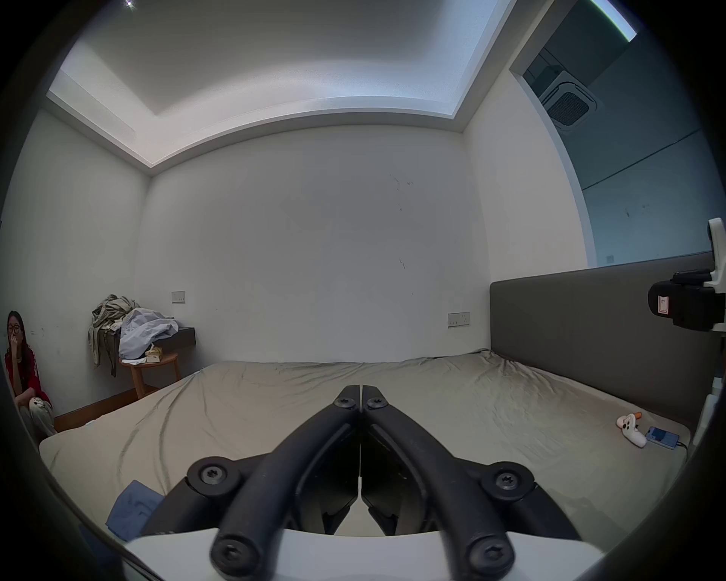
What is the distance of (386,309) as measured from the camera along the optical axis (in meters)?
1.380

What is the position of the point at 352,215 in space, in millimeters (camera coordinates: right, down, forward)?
(-76, -522, 1399)

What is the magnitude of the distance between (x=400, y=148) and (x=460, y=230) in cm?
79.7

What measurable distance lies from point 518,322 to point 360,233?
3.742ft

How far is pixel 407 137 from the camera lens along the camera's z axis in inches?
56.41

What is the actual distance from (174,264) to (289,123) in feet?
4.914

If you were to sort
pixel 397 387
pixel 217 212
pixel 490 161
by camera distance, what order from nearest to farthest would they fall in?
1. pixel 397 387
2. pixel 490 161
3. pixel 217 212

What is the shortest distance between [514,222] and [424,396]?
1140 millimetres

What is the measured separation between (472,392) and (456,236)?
1051mm

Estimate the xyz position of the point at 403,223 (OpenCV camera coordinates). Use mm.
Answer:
(274, -465, 1404)

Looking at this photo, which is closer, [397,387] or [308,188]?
[397,387]

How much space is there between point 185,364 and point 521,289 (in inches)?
97.68

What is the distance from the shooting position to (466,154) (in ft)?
4.714

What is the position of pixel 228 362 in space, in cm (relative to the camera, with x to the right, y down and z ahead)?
(-96.3, 50.3, 129.9)

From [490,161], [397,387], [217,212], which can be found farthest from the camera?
[217,212]

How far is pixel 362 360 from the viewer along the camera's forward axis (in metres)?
1.362

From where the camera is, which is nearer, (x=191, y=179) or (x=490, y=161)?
(x=490, y=161)

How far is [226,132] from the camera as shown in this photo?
1.249 metres

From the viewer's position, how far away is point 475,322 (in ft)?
4.547

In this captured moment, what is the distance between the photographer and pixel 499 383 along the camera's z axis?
819 millimetres

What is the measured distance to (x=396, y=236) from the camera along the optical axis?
140.0 centimetres

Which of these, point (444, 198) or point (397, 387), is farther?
point (444, 198)

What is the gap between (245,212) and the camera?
138.1 cm
